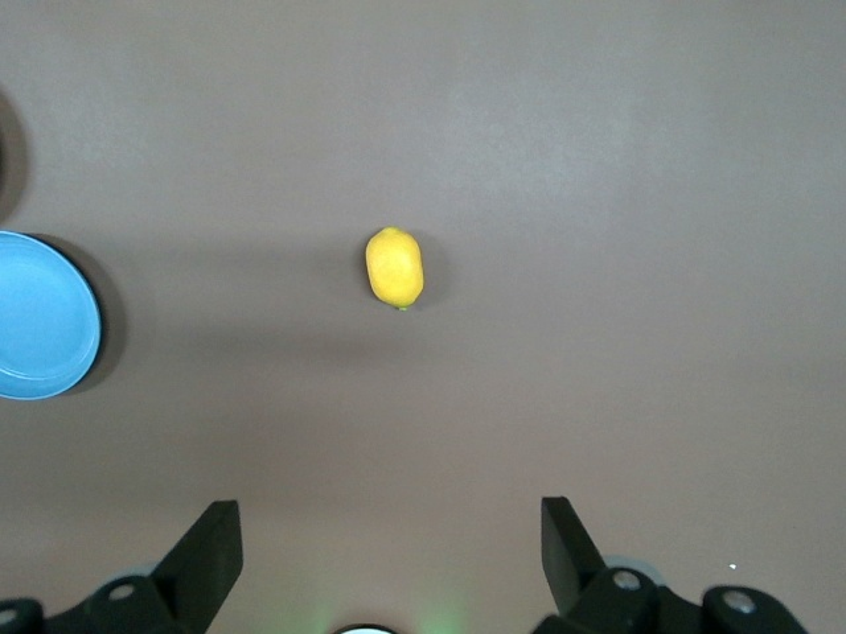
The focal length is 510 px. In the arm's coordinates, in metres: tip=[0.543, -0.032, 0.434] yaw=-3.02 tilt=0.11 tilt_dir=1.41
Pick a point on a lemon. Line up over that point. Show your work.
Lemon: pixel (394, 263)
Spot straight below the gripper: (424, 287)
Gap right in the image ≈ -0.029 m
Gap up in the image ≈ 0.034 m
Image right, in the arm's axes = (cos(yaw), sin(yaw)) = (cos(-3.02), sin(-3.02)) = (-0.993, -0.121)
Image up, in the arm's axes = (-sin(yaw), cos(yaw)) = (0.121, -0.993)
Move = gap right × image right + gap up × image up = -0.029 × (-0.993, -0.121) + 0.034 × (0.121, -0.993) = (0.033, -0.030) m
Goal = tip + move = (0.543, -0.032) + (0.033, -0.030) = (0.576, -0.062) m
Distance to move = √(0.033² + (-0.030)²) = 0.045 m
Lined up before the move (within 0.02 m)? 0.045 ≥ 0.02, so no
